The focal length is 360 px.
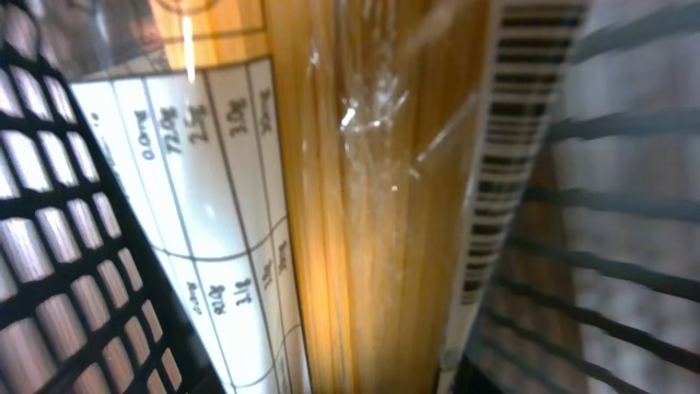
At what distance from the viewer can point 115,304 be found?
188mm

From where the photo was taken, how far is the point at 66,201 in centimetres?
17.4

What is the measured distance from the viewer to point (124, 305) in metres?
0.194

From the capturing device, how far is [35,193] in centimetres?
16.1

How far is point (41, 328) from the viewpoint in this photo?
14.6 centimetres

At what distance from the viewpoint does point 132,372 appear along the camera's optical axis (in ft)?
0.617

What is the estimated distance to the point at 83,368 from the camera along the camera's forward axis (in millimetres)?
160

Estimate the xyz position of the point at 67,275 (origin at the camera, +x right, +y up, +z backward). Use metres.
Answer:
(-0.129, -0.037, -0.163)

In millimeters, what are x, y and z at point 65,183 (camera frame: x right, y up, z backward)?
(-140, 6, -175)

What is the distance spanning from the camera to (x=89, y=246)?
18.0 cm

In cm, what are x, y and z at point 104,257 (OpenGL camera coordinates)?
(-13.0, -3.4, -18.9)

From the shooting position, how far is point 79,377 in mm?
158
